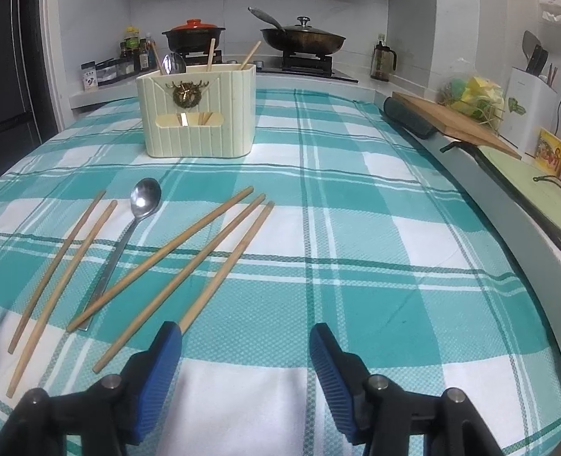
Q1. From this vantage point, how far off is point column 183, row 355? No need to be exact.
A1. 6 in

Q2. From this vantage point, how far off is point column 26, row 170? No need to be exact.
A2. 14 in

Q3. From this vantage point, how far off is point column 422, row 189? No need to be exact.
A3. 14 in

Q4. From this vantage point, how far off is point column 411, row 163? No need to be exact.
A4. 17 in

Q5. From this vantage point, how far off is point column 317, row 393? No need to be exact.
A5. 6 in

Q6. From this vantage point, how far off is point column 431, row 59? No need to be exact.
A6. 29 in

